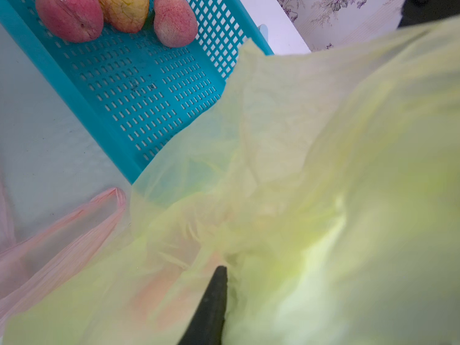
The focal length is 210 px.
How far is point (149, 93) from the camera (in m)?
0.305
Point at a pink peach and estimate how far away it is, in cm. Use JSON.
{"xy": [175, 20], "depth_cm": 29.8}
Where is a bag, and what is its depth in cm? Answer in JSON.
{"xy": [6, 272], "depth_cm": 19.2}
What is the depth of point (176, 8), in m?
0.294
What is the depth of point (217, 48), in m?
0.351
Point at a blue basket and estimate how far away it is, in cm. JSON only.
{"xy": [136, 88], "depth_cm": 29.7}
